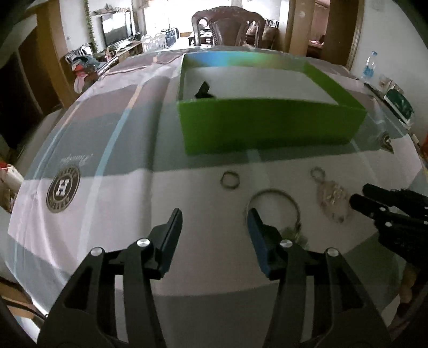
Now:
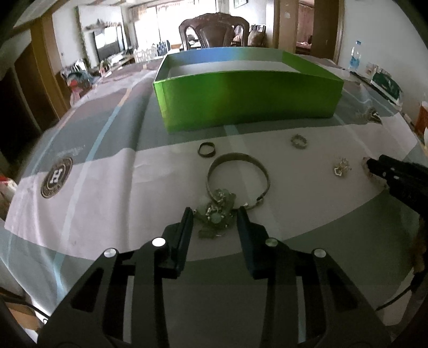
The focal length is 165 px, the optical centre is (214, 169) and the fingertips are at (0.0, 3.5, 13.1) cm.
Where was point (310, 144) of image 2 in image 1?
[328, 178]
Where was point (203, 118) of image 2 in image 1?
[225, 143]
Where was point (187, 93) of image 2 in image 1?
[210, 118]
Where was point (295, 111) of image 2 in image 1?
[316, 138]
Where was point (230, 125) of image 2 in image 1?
[252, 150]
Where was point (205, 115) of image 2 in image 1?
[227, 140]
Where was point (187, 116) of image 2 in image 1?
[209, 140]
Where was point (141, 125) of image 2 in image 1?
[156, 140]
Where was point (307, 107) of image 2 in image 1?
[329, 135]
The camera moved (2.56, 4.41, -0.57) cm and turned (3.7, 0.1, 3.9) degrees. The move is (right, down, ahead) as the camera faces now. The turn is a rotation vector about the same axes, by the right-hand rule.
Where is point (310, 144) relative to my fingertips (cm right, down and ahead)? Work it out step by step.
In image 1: (328, 178)
Lens distortion: too large to triangulate
Depth by eye ~ 18.4 cm
Right of the camera ~ 12.4 cm
Down from the camera ~ -3.2 cm
Offset = (right, down, depth) - fingertips = (12.4, -3.2, 18.4) - (0.0, 3.5, 13.1) = (12.4, -6.7, 5.3) cm
If I closed now, would that point be between the fingertips? no
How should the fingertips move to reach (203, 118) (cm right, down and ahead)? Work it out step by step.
In image 1: (225, 143)
Lens distortion: small
Without the rotation = (225, 143) rotated by (-3.7, -0.1, -3.9) degrees = (223, 153)
Parallax in y = 153 - 118 = 35 px
Pixels from centre = 153 - 169 = -16 px
Depth = (focal length * move down - pixels from centre * move ahead) / parallax = (165 * 4.41 - (-16) * (-0.57)) / 35 = (727.65 - 9.12) / 35 = 718.53 / 35 = 20.5 cm
Right of the camera ~ -1.4 cm
Down from the camera ~ -6.6 cm
Offset = (right, down, depth) - fingertips = (-1.4, -6.6, 20.5) - (0.0, 3.5, 13.1) = (-1.4, -10.1, 7.4) cm
If I closed now, would that point be between the fingertips? no
